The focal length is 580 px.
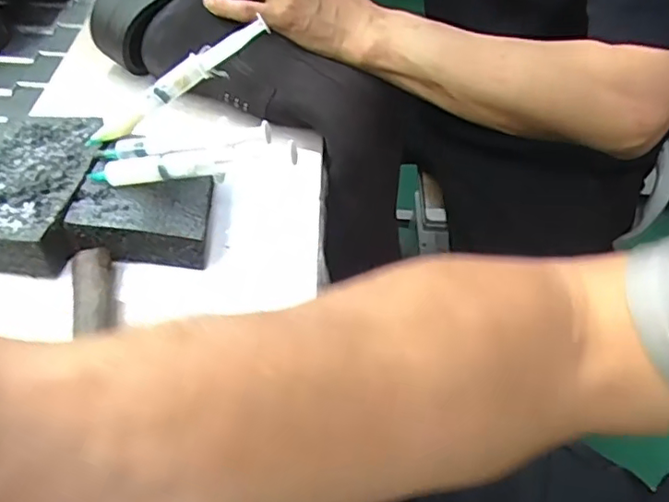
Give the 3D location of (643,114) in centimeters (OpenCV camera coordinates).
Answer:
(24.6, -10.8, 46.1)

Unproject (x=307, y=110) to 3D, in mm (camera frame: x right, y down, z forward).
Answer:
(-23, -120, 491)

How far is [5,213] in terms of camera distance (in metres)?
0.38

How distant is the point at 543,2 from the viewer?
1.999 feet

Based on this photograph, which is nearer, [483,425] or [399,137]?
[483,425]

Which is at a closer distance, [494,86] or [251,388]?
[251,388]

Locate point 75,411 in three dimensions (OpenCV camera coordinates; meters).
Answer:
(-0.062, 0.038, 0.140)

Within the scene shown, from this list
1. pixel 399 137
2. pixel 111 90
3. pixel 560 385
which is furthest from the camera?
pixel 399 137

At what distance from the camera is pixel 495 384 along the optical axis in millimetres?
239

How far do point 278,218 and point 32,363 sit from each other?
383 millimetres

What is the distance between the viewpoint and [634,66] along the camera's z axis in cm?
45.4

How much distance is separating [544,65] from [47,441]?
0.45 m

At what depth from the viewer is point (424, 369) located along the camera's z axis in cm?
21.4

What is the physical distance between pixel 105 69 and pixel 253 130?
17.3 cm

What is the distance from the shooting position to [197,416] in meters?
0.16

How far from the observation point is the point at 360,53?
514 mm

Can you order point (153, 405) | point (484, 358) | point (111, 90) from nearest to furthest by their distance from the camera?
point (153, 405) → point (484, 358) → point (111, 90)

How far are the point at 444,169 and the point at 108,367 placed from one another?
2.437 feet

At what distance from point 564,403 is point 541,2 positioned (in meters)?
0.49

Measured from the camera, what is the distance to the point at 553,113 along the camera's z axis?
0.48 metres

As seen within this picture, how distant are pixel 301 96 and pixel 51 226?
22.6 centimetres

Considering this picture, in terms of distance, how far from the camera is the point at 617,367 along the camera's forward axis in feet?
0.83

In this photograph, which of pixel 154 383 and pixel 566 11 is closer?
pixel 154 383
